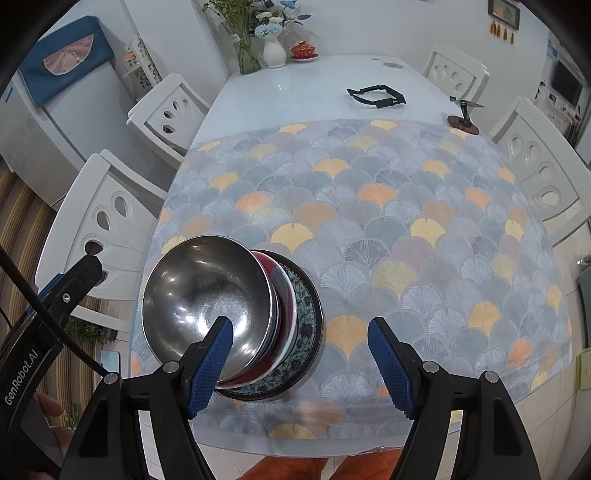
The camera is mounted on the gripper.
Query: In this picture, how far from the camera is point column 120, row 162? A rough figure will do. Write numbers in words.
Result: three hundred eighty-three millimetres
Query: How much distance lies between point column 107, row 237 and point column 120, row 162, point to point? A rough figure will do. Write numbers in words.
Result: one hundred eighty-six millimetres
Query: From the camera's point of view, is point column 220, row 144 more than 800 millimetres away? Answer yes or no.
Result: no
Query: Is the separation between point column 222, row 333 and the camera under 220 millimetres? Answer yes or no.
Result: yes
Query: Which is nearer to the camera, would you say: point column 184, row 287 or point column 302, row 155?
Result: point column 184, row 287
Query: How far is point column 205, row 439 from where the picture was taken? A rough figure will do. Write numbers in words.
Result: two hundred eighteen millimetres
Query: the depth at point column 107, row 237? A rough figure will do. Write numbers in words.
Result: three hundred sixty millimetres
